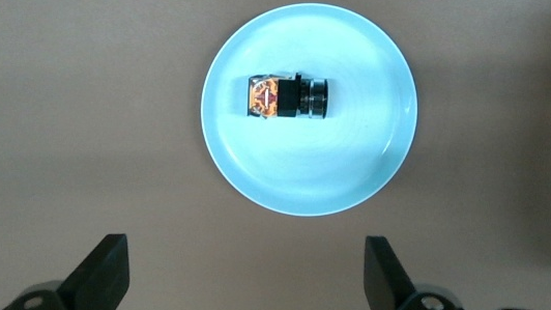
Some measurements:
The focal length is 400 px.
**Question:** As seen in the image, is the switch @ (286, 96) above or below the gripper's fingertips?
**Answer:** above

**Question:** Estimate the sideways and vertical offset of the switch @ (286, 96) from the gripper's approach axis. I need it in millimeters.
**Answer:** 22 mm right; 55 mm up

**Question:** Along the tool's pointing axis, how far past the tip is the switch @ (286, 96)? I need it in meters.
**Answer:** 0.176 m

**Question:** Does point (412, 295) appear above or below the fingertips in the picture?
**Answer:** below

